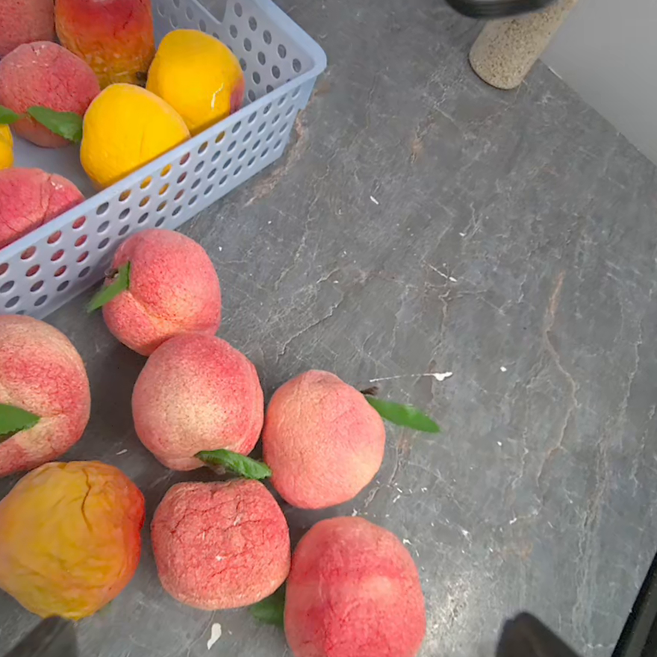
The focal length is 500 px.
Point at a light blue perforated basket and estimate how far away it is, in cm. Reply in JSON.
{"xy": [110, 234], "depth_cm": 29.1}
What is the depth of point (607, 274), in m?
0.462
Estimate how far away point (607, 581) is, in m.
0.339
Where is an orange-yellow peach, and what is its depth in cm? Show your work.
Location: (61, 534)
Endpoints: (12, 489), (126, 585)
Apparent size = sqrt((126 - 12)**2 + (585 - 489)**2) = 149 px
Real size ~ 6.4 cm
Distance = focal length * real size / apparent size = 500 * 6.4 / 149 = 21.5 cm
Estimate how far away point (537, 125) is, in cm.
52.8
